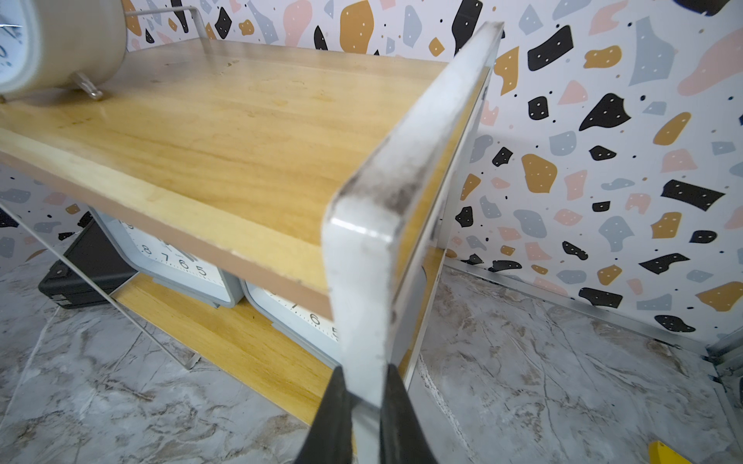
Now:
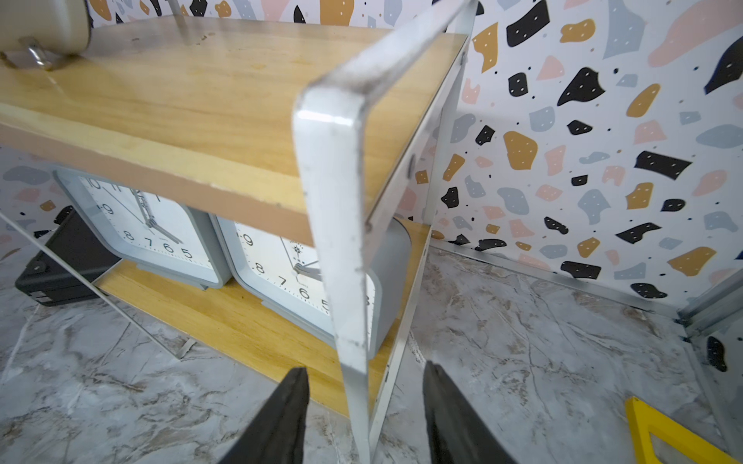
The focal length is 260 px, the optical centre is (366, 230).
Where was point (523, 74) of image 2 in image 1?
[543, 98]
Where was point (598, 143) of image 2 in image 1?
[621, 169]
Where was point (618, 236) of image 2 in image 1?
[641, 265]
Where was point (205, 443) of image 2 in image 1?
[209, 459]
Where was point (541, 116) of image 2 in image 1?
[562, 140]
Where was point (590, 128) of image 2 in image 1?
[613, 154]
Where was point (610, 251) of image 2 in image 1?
[632, 280]
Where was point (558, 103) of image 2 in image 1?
[581, 128]
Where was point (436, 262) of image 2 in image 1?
[448, 282]
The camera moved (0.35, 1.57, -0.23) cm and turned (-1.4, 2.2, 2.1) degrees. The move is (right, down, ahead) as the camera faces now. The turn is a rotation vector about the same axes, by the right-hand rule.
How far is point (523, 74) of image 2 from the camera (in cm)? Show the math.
Match in image 1: (543, 98)
Lens distortion: small, but non-square pixels can throw off triangulation
Estimated depth ≈ 32.9 cm
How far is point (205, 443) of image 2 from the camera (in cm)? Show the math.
Match in image 1: (209, 459)
Lens distortion: small, but non-square pixels can throw off triangulation
Estimated depth ≈ 29.8 cm
